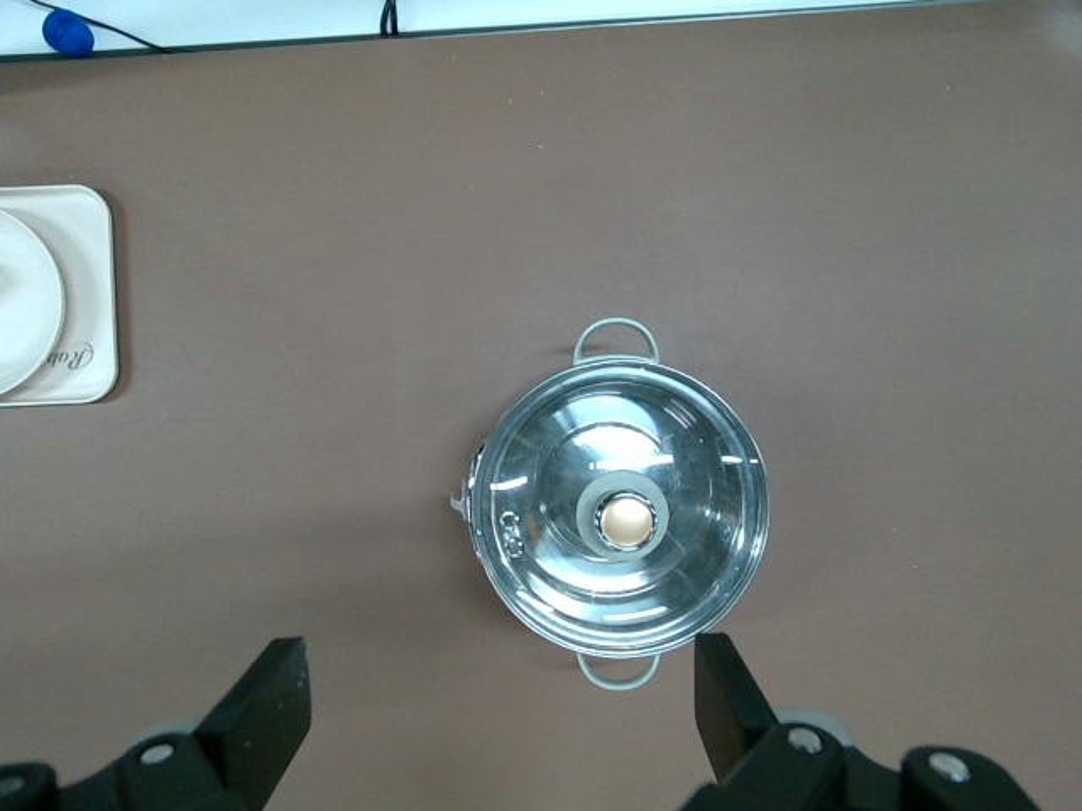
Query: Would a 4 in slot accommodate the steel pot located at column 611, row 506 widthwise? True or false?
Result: false
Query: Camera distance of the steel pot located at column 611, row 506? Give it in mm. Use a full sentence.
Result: The camera is separated from the steel pot located at column 611, row 506 by 478 mm.
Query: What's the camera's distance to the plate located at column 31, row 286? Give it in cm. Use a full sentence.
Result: From the lens, the plate located at column 31, row 286 is about 66 cm away.
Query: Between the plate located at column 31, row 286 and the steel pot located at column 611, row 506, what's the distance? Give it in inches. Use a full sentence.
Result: The segment joining the plate located at column 31, row 286 and the steel pot located at column 611, row 506 has a length of 25 in.
